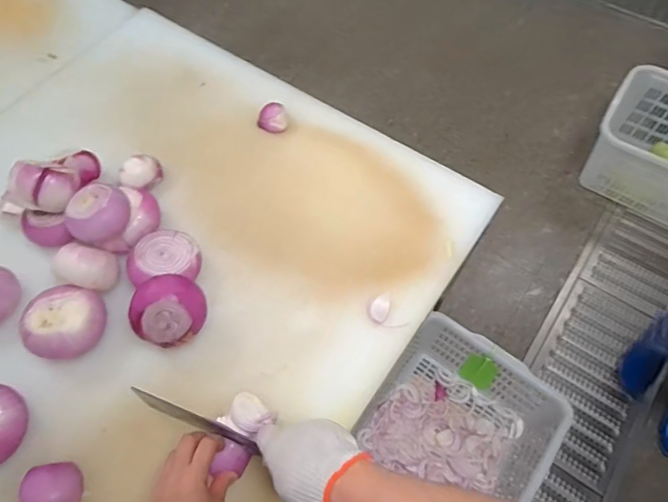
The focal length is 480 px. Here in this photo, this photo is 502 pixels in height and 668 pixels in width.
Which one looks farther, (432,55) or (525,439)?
(432,55)

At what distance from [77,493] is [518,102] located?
1914 millimetres

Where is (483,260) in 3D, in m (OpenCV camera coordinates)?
(0.469, 0.030, 1.543)

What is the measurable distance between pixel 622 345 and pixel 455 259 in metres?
1.017

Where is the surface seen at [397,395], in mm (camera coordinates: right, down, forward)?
(138, 316, 1058)

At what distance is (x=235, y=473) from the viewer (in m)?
0.534

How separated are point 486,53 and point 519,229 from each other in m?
0.908

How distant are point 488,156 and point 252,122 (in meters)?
1.172

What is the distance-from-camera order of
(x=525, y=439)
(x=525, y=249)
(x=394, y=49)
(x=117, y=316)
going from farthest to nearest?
(x=394, y=49), (x=525, y=249), (x=525, y=439), (x=117, y=316)

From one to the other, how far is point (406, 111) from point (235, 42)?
69.1 centimetres

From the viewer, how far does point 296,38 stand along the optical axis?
6.314 feet

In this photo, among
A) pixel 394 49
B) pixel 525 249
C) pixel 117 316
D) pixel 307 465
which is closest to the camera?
pixel 307 465

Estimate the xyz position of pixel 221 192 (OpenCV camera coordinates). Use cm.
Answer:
(-17.7, -9.2, 74.8)

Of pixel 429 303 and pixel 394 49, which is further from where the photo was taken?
pixel 394 49

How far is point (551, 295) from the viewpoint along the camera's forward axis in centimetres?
152.4

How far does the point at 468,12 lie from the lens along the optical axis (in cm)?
216.8

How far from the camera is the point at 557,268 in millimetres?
1565

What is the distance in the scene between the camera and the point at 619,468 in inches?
50.84

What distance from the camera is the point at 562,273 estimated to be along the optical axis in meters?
1.556

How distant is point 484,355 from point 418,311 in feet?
1.308

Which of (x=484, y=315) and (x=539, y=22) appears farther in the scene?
(x=539, y=22)

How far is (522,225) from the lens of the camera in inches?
63.69

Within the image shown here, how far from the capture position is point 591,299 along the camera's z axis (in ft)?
4.956
